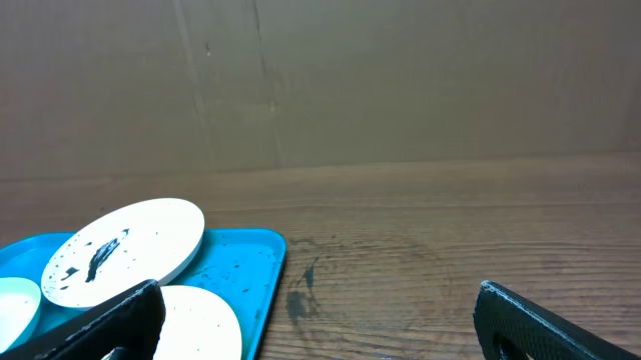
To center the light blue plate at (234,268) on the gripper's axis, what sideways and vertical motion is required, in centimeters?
It's 9.9 centimeters left and 18.5 centimeters down in the gripper's frame.
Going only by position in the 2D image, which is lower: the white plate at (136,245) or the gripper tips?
In the 2D image, the gripper tips appear lower than the white plate at (136,245).
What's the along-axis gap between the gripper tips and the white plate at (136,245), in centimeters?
About 27.7 centimeters.
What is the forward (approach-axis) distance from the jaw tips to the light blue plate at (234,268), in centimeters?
Something like 23.2 centimeters.
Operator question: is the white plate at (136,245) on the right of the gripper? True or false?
False.
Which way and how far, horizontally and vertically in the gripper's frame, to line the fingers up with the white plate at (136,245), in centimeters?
The in-plane displacement from the gripper axis to the white plate at (136,245) amounts to 24.1 centimeters left and 18.6 centimeters down.
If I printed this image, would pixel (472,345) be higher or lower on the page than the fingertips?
Pixel (472,345) is lower in the image.
